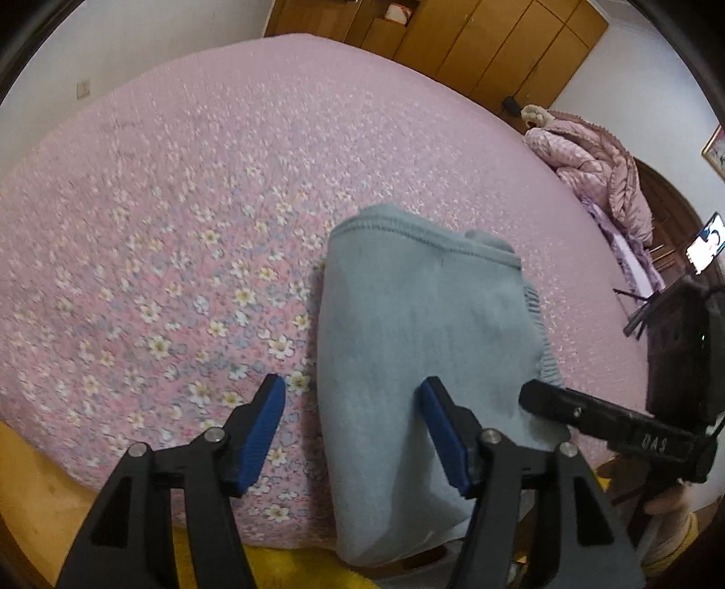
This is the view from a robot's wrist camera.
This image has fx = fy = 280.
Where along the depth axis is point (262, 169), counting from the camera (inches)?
6.9 in
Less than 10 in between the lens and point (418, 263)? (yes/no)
yes
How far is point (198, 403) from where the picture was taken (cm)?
10.3 cm
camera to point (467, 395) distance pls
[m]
0.135 m
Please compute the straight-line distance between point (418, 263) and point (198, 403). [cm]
12.7 cm
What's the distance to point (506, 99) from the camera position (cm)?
168.2 cm
